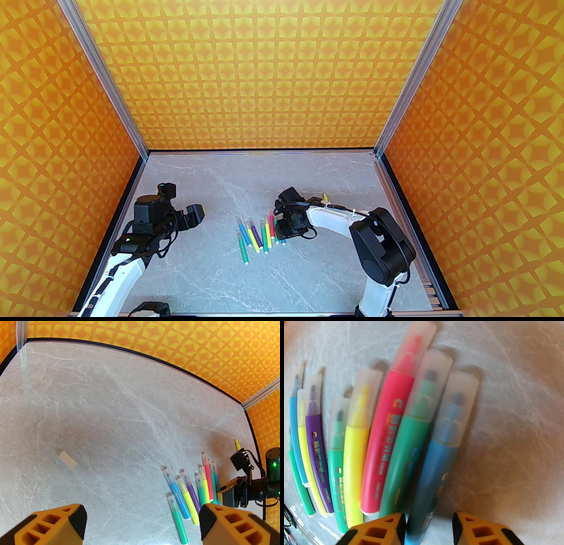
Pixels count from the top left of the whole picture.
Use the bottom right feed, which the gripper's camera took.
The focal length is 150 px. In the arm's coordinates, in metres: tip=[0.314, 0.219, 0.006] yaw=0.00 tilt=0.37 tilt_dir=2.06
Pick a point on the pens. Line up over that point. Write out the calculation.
Pens: at (387, 435)
Spot straight below the gripper: (428, 513)
Gap right in the image ~ -0.021 m
Gap up in the image ~ 0.054 m
Image right, in the arm's axes = (cos(yaw), sin(yaw)) = (cos(0.00), sin(0.00)) = (1.000, 0.000)
Image up, in the arm's axes = (-sin(yaw), cos(yaw)) = (0.000, 1.000)
Move = gap right * image right + gap up * image up = -0.021 * (1.000, 0.000) + 0.054 * (0.000, 1.000) = (-0.021, 0.054) m
Goal = tip + move = (0.314, 0.219) + (-0.021, 0.054) = (0.293, 0.273) m
Length of the move = sqrt((-0.021)**2 + 0.054**2) = 0.058 m
Lined up already (within 0.02 m)? 0.058 >= 0.02, so no
